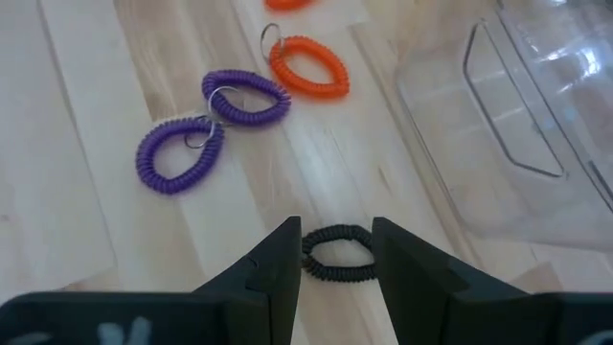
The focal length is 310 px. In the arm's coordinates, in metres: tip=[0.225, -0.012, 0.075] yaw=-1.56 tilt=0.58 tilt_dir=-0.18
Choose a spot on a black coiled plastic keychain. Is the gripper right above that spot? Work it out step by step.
Black coiled plastic keychain: at (351, 233)
Where the gripper would land: (308, 234)
Offset right in the image ≈ 0.028 m
Offset up in the image ≈ 0.001 m
Image right, in the arm's axes = (cos(yaw), sin(yaw)) = (cos(-1.56), sin(-1.56)) = (0.011, -1.000)
Image up, in the arm's axes = (-sin(yaw), cos(yaw)) = (1.000, 0.011)
Move = offset right × image right + offset up × image up = 0.028 × (0.011, -1.000) + 0.001 × (1.000, 0.011) = (0.001, -0.028) m
New position = tip + move = (0.225, -0.012) + (0.001, -0.028) = (0.226, -0.040) m
Length of the move = √(0.001² + (-0.028)²) = 0.028 m
Lined up (within 0.02 m)? 0.028 ≥ 0.02, so no
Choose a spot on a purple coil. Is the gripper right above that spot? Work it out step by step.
Purple coil: at (228, 77)
Where the gripper would land: (308, 234)
Offset right in the image ≈ -0.054 m
Offset up in the image ≈ 0.102 m
Image right, in the arm's axes = (cos(yaw), sin(yaw)) = (cos(-1.56), sin(-1.56)) = (0.011, -1.000)
Image up, in the arm's axes = (-sin(yaw), cos(yaw)) = (1.000, 0.011)
Move = offset right × image right + offset up × image up = -0.054 × (0.011, -1.000) + 0.102 × (1.000, 0.011) = (0.101, 0.055) m
New position = tip + move = (0.225, -0.012) + (0.101, 0.055) = (0.326, 0.043) m
Length of the move = √(0.101² + 0.055²) = 0.115 m
Lined up (within 0.02 m)? 0.115 ≥ 0.02, so no
